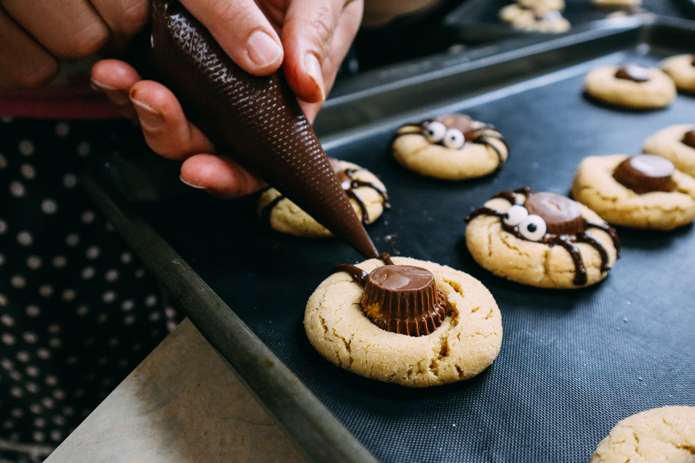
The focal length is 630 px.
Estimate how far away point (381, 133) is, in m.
0.336
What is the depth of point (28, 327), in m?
0.248
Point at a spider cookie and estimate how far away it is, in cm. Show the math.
Location: (403, 321)
Endpoints: (305, 312), (501, 333)
Size in the image = √((501 − 305)² + (333 − 312)²) = 197 px
Physical size ≈ 6.3 cm
Distance = focal length × physical size ÷ size in the image = 630 × 6.3 ÷ 197 = 20.1 cm
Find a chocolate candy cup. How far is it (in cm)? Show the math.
Location: (403, 300)
Endpoints: (365, 283), (443, 317)
Size in the image = √((443 − 365)² + (317 − 283)²) = 85 px
Physical size ≈ 2.7 cm
Distance = focal length × physical size ÷ size in the image = 630 × 2.7 ÷ 85 = 20.0 cm
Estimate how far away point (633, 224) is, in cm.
27.3
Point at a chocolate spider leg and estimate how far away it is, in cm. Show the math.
Location: (576, 260)
Endpoints: (560, 236), (584, 284)
Size in the image = √((584 − 560)² + (284 − 236)²) = 54 px
Physical size ≈ 2.0 cm
Distance = focal length × physical size ÷ size in the image = 630 × 2.0 ÷ 54 = 23.3 cm
